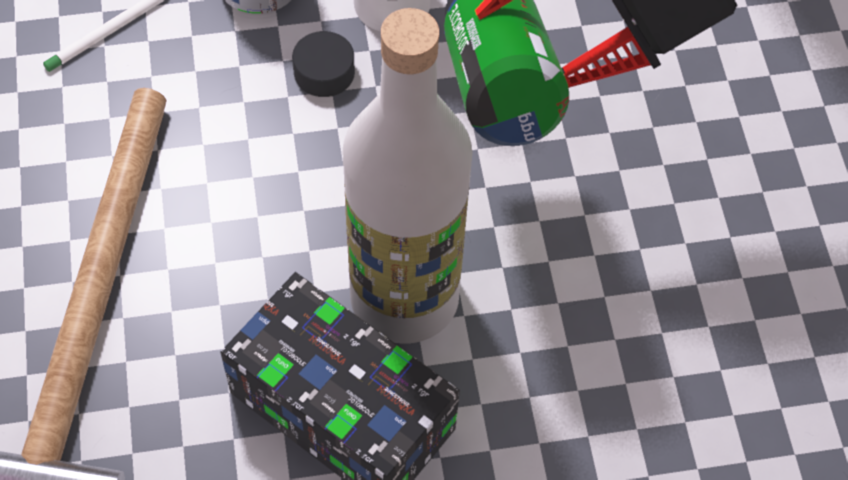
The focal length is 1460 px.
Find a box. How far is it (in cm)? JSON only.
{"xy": [339, 386], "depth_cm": 90.9}
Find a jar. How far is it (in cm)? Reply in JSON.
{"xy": [506, 71], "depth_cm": 86.0}
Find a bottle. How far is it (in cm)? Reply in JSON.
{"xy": [406, 190], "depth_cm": 82.9}
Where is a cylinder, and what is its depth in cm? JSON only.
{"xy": [323, 64], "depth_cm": 108.3}
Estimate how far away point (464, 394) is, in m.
0.982
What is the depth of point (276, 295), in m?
0.939
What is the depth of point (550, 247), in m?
1.038
